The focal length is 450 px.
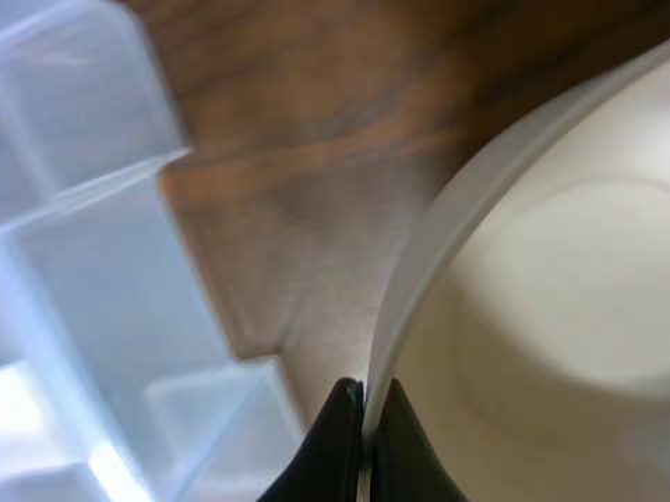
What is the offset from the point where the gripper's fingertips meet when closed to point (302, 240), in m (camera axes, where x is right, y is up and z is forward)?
(-0.020, 0.039, 0.106)

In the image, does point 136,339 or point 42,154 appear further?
point 136,339

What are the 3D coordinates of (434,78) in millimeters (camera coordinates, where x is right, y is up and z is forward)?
(37, 64, 165)

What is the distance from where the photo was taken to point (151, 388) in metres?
0.251

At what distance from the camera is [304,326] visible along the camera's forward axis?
0.704ft

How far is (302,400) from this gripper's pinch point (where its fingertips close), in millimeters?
142

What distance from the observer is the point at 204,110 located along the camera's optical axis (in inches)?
7.57

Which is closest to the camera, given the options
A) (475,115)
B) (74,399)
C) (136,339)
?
(475,115)

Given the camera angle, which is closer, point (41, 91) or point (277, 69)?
point (277, 69)

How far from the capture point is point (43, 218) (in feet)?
0.748

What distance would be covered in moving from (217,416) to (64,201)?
132 mm

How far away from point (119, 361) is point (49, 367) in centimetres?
4.7

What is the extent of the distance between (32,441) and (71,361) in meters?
0.078

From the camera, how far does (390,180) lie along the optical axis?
0.598ft

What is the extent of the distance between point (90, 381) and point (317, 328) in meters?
0.141

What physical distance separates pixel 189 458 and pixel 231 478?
27 millimetres

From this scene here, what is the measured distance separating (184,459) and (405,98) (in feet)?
0.754

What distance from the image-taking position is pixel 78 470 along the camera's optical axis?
29.1 centimetres

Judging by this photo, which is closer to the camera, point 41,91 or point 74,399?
point 41,91

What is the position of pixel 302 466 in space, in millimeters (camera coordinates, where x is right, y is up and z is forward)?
(-4, -30, 64)

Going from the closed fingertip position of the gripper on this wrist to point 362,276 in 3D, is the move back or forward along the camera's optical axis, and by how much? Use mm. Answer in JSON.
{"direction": "forward", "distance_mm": 104}

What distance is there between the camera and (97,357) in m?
0.252

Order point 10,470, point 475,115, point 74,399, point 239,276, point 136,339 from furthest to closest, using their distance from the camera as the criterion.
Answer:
point 10,470, point 74,399, point 136,339, point 239,276, point 475,115

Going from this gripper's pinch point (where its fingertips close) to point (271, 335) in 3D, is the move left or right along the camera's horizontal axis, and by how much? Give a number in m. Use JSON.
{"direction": "left", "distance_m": 0.036}

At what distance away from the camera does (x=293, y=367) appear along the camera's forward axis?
224mm

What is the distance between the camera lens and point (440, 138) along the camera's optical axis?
0.563 ft

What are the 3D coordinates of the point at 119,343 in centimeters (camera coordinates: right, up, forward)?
(-11.3, -4.9, 24.4)
